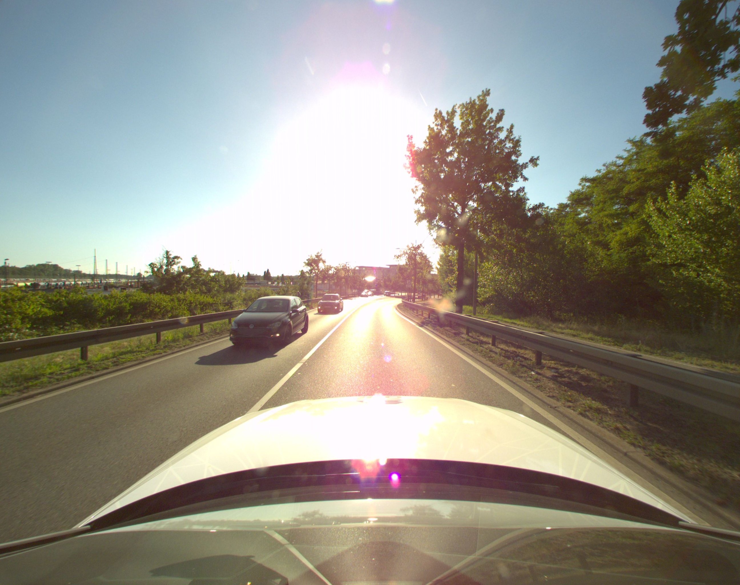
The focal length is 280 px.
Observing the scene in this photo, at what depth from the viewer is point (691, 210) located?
916cm

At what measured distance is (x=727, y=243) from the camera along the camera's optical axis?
999 centimetres

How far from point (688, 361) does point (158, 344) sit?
1279 cm

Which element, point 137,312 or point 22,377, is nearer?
point 22,377

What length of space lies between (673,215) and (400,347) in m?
11.9

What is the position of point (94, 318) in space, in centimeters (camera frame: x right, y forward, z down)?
(-1030, 1016, 99)

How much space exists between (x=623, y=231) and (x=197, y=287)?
2931 centimetres

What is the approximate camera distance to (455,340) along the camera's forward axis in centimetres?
832

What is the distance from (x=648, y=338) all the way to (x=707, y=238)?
433 cm

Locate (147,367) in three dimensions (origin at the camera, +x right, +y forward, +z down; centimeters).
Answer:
(-481, 585, 160)

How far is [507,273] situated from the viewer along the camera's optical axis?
1822cm

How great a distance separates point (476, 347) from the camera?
7.07 metres

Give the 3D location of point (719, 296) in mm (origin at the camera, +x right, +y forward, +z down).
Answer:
(13533, 10868, 233)

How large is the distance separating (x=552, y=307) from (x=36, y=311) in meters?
21.8

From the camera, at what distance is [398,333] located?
10.2 m

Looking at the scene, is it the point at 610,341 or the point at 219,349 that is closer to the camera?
the point at 219,349

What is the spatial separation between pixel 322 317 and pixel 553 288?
1328 centimetres

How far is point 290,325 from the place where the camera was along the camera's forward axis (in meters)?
8.89

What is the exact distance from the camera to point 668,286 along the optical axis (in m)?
10.5

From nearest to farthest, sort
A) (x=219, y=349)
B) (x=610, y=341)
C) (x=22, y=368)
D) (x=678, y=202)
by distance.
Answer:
1. (x=22, y=368)
2. (x=219, y=349)
3. (x=610, y=341)
4. (x=678, y=202)

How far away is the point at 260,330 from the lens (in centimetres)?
855

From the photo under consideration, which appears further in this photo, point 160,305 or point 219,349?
point 160,305

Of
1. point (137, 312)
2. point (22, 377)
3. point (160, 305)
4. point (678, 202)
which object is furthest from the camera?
point (160, 305)
